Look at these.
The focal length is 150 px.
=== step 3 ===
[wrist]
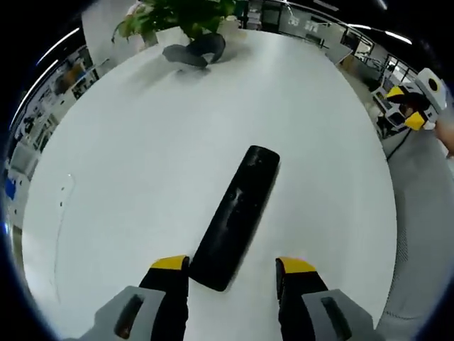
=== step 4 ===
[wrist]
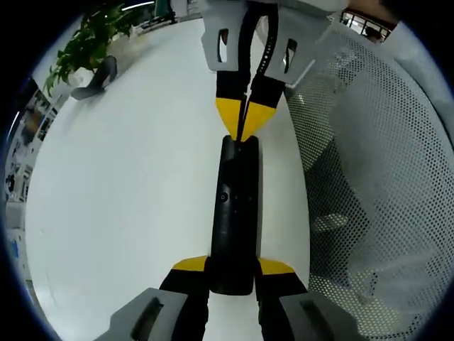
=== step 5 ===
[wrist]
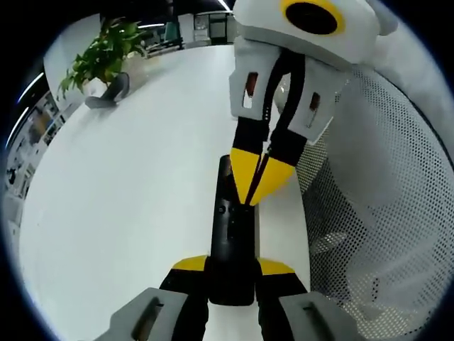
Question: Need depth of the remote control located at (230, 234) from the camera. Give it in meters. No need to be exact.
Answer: 0.12 m

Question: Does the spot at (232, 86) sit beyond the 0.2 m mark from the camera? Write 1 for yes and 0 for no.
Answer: 0

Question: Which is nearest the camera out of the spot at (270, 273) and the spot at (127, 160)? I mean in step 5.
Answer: the spot at (270, 273)

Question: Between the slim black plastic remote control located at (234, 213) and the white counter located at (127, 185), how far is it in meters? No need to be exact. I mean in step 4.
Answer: 0.14 m

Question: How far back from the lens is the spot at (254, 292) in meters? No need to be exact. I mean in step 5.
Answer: 0.10 m

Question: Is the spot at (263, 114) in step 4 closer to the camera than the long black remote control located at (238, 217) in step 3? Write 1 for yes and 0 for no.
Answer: 1

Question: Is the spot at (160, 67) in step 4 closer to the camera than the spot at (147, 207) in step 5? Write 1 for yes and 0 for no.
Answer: 0

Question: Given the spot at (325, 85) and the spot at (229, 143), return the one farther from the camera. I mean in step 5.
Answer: the spot at (229, 143)

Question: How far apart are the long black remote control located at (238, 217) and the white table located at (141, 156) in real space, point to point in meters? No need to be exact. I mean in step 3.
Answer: 0.15 m

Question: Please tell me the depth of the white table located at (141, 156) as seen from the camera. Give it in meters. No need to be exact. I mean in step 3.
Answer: 0.17 m

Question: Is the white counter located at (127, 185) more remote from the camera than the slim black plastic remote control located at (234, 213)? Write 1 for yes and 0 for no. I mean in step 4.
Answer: 1

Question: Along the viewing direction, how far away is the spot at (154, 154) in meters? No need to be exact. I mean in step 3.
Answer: 0.17 m

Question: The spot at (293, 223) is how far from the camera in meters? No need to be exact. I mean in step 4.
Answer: 0.14 m

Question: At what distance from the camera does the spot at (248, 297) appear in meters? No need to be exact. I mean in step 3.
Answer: 0.11 m

